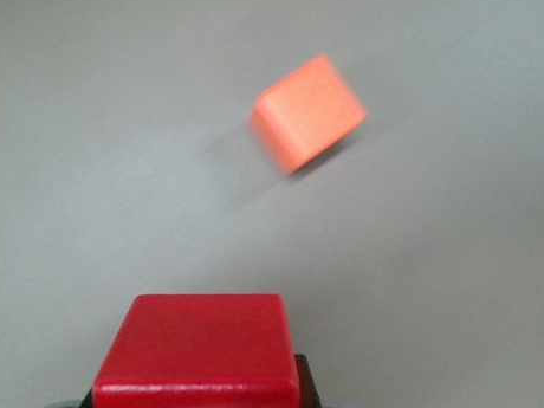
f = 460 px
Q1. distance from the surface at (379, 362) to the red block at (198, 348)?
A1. 23 centimeters.

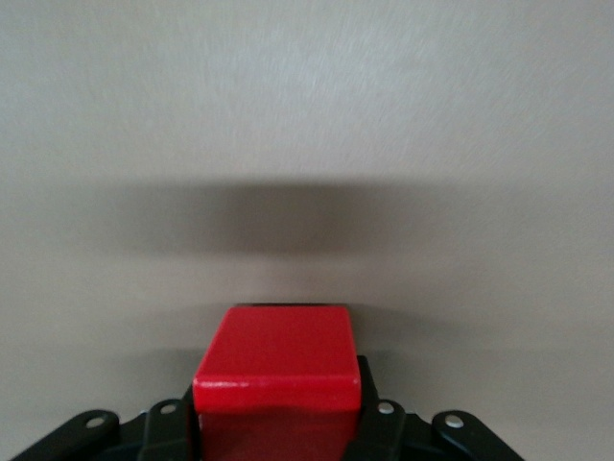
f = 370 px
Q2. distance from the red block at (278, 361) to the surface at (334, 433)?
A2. 3 centimeters.

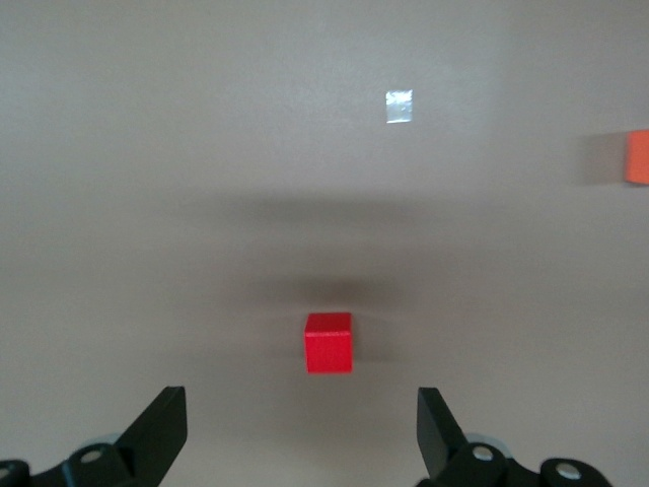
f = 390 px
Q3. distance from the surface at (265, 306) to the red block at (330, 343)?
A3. 9 centimeters.

